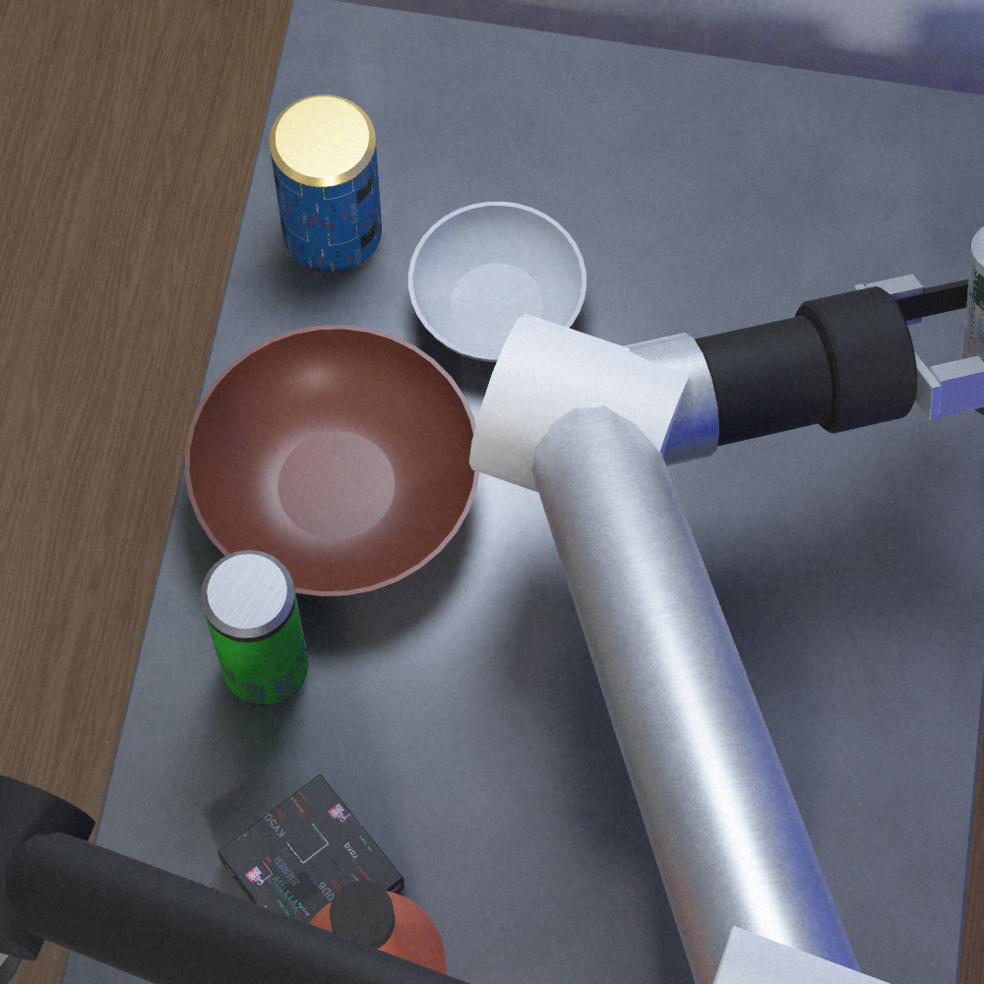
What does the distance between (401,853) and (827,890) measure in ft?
1.325

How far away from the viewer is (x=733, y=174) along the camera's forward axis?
1604 millimetres

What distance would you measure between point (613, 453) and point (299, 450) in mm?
303

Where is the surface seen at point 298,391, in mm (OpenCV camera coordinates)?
(-124, -65, 1522)

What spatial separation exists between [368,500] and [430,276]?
0.158 meters

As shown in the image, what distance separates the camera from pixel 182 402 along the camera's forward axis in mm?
2459

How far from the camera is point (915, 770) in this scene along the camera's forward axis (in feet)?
4.737

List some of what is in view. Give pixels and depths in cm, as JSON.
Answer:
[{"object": "box", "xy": [306, 854], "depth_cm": 139.3}, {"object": "can", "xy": [255, 627], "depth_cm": 133.4}]

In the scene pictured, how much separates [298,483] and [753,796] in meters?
0.499

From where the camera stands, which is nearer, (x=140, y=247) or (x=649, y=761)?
(x=649, y=761)

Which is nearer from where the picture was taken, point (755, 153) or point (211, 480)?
point (211, 480)

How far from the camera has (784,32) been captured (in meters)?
1.661

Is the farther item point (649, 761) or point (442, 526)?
point (442, 526)

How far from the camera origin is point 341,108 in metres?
1.479

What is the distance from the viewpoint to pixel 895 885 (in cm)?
141.6

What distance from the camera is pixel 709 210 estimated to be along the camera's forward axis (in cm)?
159.3

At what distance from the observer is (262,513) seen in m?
1.499

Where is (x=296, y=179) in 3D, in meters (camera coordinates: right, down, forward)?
(-0.120, -0.192, 1.463)
